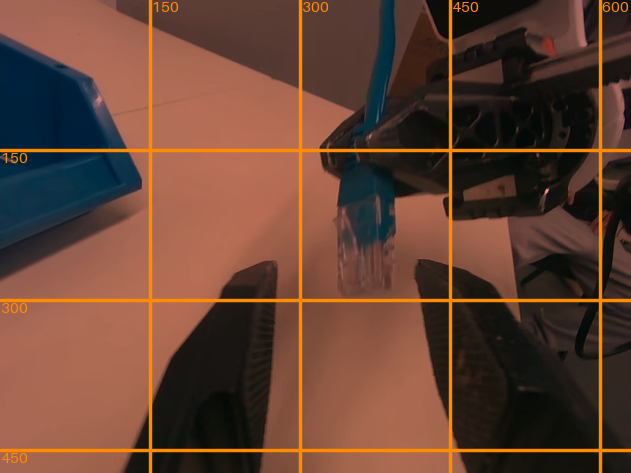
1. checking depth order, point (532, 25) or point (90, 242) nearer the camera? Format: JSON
{"estimate": "point (532, 25)"}
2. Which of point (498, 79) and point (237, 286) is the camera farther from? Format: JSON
{"estimate": "point (498, 79)"}
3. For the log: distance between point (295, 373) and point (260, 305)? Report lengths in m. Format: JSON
{"estimate_m": 0.129}
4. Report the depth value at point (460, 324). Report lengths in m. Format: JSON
{"estimate_m": 0.073}
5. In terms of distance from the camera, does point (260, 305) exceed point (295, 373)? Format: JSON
{"estimate": false}
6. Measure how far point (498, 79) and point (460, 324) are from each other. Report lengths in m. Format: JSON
{"estimate_m": 0.094}
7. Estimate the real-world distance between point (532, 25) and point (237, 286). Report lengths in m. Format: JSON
{"estimate_m": 0.135}
